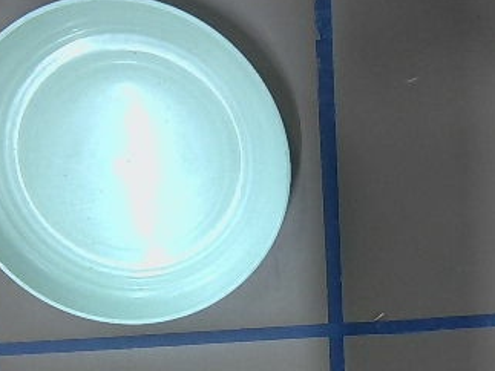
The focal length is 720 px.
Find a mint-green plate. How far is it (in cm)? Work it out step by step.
Pixel: (120, 146)
Edges: (49, 300), (191, 17)
Span in pixels = √((191 - 49)² + (300 - 17)²) = 317 px
Actual span ≈ 19.5 cm
Distance = focal length × actual span / span in pixels = 720 × 19.5 / 317 = 44.3 cm
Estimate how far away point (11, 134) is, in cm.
42.5
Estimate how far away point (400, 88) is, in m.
0.425
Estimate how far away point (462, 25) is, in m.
0.412
